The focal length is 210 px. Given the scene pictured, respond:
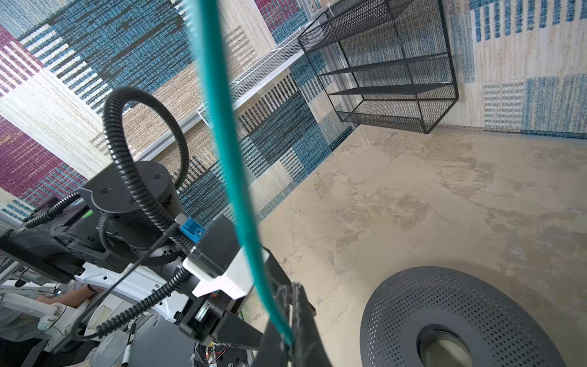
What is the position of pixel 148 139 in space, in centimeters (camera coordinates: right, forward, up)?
(-41.9, 60.9, 11.4)

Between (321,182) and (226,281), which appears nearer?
(226,281)

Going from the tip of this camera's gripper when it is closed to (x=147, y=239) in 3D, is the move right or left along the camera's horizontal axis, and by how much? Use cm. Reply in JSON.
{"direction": "left", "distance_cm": 13.0}

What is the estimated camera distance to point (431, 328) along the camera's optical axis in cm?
28.1

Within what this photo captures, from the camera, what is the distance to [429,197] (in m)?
0.462

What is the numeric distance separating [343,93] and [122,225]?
2.112ft

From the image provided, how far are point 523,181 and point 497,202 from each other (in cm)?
6.1

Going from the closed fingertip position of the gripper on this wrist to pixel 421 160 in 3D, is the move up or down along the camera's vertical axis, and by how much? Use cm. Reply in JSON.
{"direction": "up", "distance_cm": 10.0}

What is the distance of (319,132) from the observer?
85.2 cm

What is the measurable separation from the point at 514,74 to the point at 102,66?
0.938m

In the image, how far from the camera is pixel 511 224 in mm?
348

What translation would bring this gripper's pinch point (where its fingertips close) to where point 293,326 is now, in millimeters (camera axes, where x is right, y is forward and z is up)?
(2, -25, 5)

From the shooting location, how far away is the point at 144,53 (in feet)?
1.811

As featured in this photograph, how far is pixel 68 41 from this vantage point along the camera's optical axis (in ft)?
1.596

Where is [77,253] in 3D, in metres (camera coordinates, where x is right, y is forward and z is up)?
(-0.233, 0.225, -0.074)

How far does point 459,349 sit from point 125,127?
837 millimetres

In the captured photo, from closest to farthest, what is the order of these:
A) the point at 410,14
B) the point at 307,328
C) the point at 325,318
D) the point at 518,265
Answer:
the point at 307,328 < the point at 518,265 < the point at 325,318 < the point at 410,14

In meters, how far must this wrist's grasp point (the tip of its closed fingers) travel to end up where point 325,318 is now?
0.384

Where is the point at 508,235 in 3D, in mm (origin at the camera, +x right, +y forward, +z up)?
(361, 341, -84)

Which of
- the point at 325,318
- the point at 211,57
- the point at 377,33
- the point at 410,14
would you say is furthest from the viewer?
the point at 377,33

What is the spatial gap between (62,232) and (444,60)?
0.738 meters

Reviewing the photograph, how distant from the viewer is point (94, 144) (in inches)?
22.03

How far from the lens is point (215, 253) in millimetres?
128

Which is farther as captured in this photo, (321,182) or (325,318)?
(321,182)

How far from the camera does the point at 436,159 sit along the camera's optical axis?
1.709 ft

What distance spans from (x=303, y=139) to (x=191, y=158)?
416 millimetres
